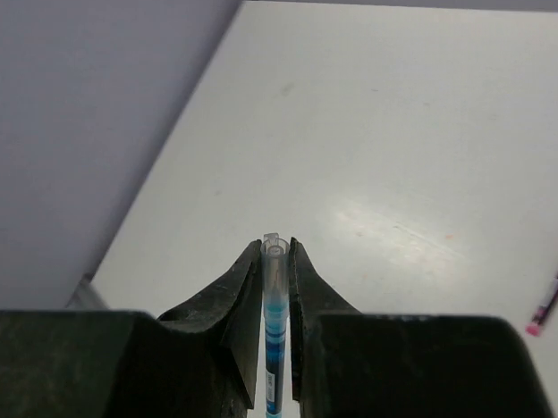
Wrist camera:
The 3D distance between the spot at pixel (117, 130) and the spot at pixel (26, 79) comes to 16.7 cm.
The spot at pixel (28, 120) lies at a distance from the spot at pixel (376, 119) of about 57.2 cm.
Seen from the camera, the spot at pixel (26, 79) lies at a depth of 57.7 cm.
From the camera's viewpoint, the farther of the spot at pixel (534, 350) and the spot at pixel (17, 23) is the spot at pixel (17, 23).
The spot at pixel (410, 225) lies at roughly 41.9 cm from the camera.
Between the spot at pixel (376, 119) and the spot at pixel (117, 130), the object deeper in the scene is the spot at pixel (117, 130).
